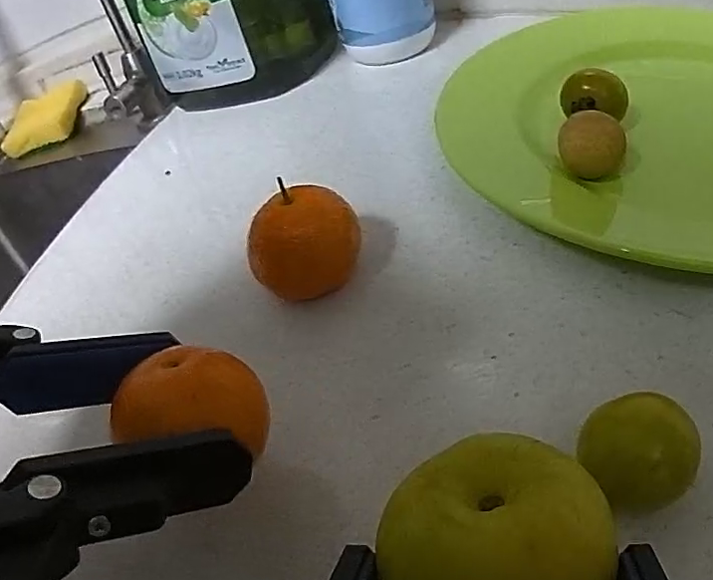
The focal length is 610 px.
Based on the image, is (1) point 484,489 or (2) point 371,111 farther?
(2) point 371,111

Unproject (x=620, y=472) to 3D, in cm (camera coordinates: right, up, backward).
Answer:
(5.9, -4.1, -12.4)

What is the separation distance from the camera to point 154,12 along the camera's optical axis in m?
0.338

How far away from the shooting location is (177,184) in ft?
1.069

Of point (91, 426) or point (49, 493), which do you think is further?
point (91, 426)

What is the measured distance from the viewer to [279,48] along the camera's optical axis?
35.1 centimetres

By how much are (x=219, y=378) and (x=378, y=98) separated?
0.226 meters

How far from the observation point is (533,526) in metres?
0.093

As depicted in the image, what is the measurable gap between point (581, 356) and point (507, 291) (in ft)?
0.120

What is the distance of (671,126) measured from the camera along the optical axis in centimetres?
23.4

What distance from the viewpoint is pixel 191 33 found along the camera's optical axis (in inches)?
13.40

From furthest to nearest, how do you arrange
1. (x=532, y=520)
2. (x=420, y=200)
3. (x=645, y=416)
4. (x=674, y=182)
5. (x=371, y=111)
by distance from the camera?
(x=371, y=111)
(x=420, y=200)
(x=674, y=182)
(x=645, y=416)
(x=532, y=520)

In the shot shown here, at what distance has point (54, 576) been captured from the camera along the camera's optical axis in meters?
0.094

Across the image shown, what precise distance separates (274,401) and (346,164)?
0.427 feet

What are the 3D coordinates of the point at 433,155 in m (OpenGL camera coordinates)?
(0.032, 0.060, -0.268)

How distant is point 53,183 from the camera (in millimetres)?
453

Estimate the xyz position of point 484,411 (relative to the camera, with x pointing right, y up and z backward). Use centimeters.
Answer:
(3.6, -3.4, -16.9)

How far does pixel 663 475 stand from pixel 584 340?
61 millimetres

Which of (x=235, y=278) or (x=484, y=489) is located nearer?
(x=484, y=489)

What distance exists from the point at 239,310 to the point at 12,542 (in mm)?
146

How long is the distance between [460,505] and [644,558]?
35 millimetres

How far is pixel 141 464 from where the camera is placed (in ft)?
0.388

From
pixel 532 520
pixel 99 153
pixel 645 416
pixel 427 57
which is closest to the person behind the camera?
pixel 532 520
